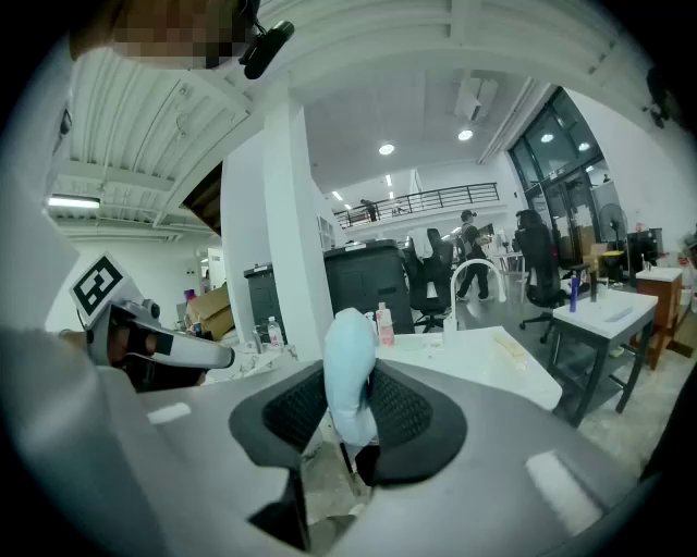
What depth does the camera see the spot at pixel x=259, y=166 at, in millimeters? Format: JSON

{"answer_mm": 1279}

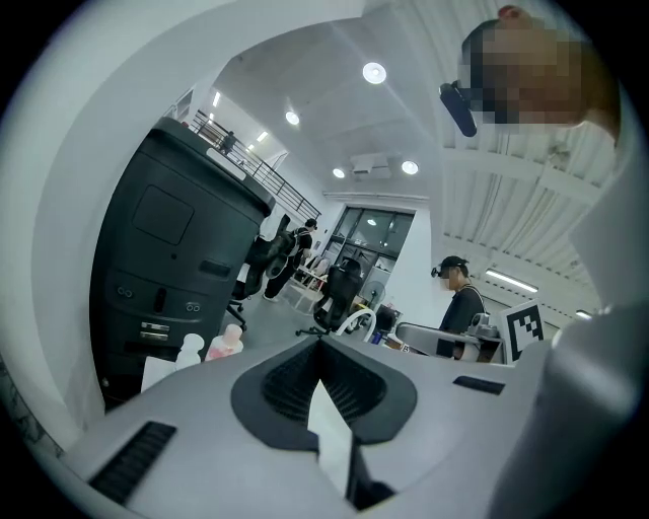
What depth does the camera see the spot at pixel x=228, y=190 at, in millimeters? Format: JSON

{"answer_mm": 413}

